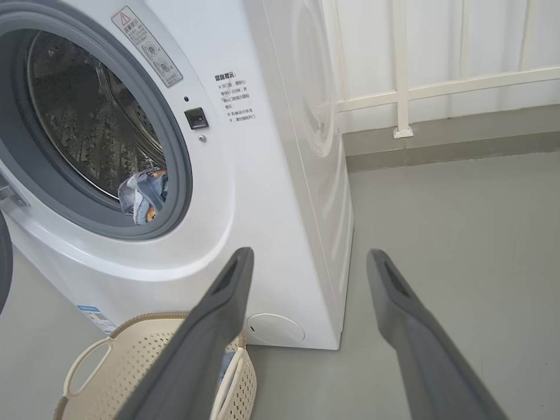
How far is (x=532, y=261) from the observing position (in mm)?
555

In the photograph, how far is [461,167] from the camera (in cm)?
92.2

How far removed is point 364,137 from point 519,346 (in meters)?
0.866

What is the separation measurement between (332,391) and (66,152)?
2.041 feet

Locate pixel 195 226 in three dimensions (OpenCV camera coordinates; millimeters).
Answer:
(-124, 25, 437)

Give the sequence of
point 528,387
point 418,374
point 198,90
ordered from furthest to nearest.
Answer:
point 528,387 > point 198,90 > point 418,374

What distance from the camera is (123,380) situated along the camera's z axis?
0.548 metres

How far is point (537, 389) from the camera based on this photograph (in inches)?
15.04

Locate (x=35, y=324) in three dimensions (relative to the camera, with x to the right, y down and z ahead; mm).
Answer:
(-719, 336, 873)

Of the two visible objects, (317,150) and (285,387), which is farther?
(285,387)

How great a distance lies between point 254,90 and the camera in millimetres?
279

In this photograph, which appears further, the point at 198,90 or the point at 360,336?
the point at 360,336

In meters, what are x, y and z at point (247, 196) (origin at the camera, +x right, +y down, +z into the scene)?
(-0.039, -0.016, 0.355)

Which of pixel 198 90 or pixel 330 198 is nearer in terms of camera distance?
pixel 198 90

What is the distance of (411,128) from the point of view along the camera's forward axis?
108.7 cm

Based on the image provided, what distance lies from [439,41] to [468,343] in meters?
0.918

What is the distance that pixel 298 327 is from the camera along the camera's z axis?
19.30 inches

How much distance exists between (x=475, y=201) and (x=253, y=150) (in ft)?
2.393

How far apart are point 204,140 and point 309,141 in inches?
5.46

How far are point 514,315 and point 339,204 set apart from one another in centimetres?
37.8

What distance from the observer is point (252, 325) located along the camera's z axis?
0.521 metres

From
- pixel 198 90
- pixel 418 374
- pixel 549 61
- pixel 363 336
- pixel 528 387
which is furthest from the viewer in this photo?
pixel 549 61

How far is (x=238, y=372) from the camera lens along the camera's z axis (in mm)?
424
